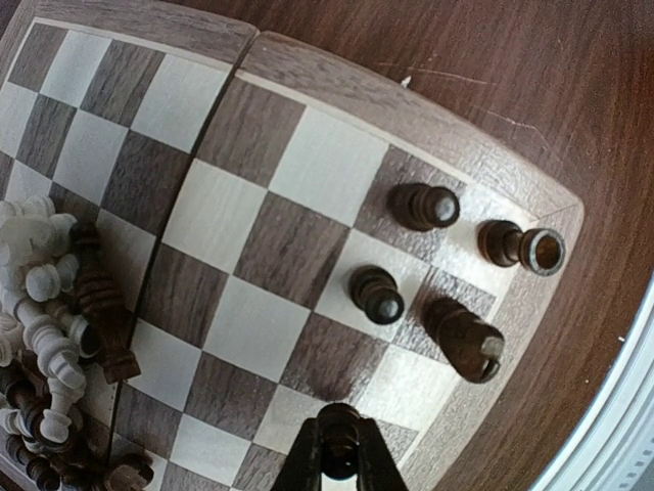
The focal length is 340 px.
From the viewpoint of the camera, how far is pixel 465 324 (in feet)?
0.305

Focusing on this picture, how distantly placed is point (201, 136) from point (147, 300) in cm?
6.1

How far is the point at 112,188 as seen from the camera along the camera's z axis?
10.6 cm

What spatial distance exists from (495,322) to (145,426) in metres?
0.147

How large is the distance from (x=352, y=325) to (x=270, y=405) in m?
0.044

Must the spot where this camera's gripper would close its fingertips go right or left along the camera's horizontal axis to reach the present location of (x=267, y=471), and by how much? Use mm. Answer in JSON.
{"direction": "left", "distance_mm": 30}

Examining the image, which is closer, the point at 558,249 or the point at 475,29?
the point at 558,249

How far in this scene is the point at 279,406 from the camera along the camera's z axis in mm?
118

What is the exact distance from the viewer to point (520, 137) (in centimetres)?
13.4

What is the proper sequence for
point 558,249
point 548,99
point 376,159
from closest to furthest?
1. point 558,249
2. point 376,159
3. point 548,99

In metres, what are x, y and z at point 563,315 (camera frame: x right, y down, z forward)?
(0.114, 0.030, 0.146)

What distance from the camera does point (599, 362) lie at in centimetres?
15.1

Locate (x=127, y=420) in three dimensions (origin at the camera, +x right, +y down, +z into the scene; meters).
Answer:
(-0.090, 0.070, 0.117)

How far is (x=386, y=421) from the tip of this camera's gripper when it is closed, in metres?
0.036

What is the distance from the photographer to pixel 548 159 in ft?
0.446

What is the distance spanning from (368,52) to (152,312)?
13.4 cm

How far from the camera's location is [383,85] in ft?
0.345

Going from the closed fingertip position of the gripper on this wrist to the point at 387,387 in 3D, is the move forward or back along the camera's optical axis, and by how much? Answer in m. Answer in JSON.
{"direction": "forward", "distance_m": 0.026}

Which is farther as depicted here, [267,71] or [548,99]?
[548,99]

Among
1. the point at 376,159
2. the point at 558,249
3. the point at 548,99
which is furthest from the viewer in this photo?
the point at 548,99

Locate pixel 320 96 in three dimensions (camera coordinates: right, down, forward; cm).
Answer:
(-0.5, -5.2, 10.5)

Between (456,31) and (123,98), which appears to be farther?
(456,31)

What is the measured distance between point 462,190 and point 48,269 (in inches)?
5.68

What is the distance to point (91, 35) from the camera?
97mm

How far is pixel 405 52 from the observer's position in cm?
12.8

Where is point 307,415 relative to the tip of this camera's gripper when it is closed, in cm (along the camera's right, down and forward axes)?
(-1.2, 0.7, 2.6)
